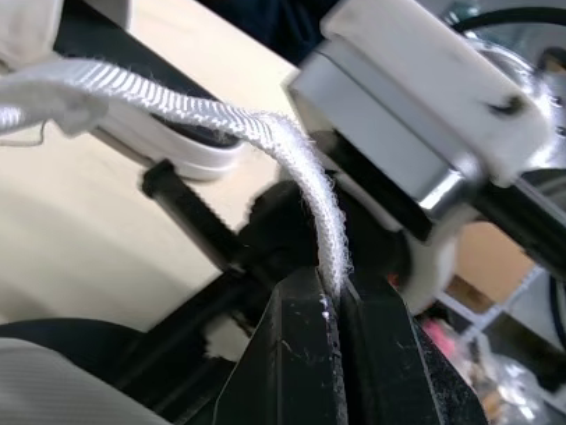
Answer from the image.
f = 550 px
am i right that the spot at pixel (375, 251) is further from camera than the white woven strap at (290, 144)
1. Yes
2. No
1
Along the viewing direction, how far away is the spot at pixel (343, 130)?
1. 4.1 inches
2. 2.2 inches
1
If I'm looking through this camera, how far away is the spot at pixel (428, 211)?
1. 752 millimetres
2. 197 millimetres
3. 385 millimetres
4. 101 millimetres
4
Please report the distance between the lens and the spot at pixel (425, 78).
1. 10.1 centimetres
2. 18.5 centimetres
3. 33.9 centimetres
1
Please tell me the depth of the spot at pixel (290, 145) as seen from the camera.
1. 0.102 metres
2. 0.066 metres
1
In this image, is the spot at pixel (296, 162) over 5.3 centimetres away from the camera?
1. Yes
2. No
1
